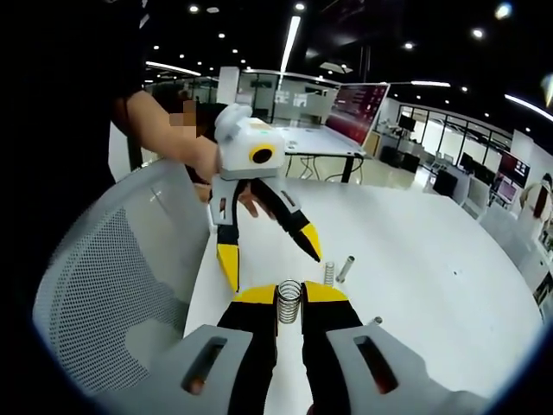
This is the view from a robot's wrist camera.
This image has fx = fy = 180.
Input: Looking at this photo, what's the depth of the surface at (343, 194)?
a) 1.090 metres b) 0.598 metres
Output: b
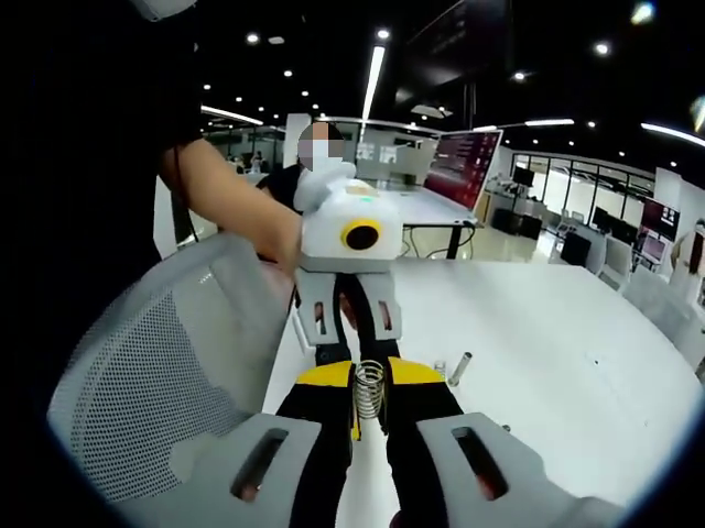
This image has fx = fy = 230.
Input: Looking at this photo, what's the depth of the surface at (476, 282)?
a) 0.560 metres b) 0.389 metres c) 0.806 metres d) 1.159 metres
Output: a
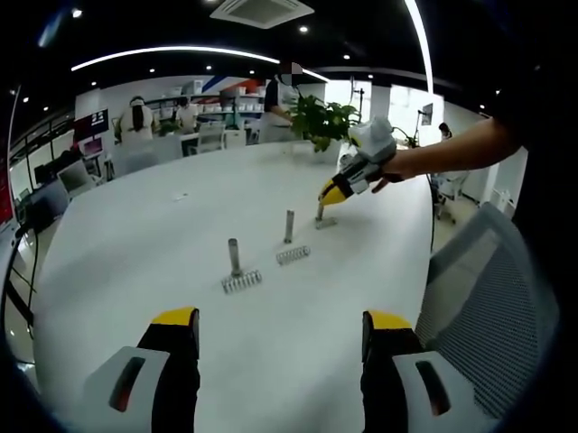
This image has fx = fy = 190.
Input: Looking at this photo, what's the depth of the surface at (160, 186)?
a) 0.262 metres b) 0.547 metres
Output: b
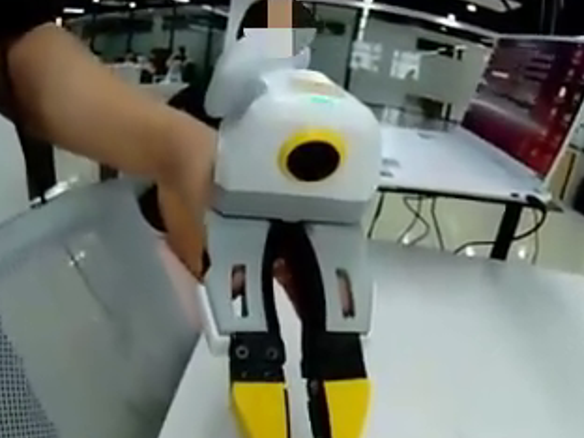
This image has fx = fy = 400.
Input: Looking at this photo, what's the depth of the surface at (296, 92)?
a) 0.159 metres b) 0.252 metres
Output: a
